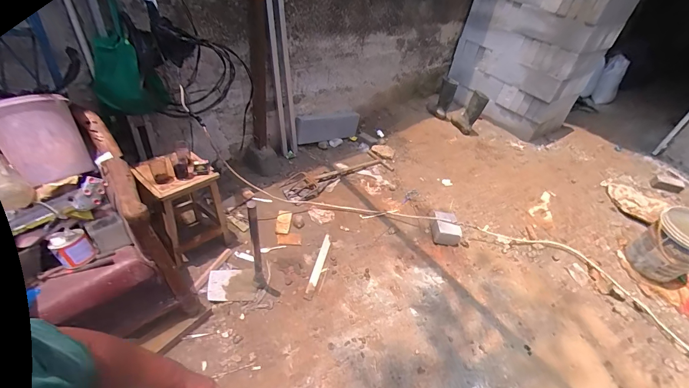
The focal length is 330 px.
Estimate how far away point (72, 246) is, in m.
1.016
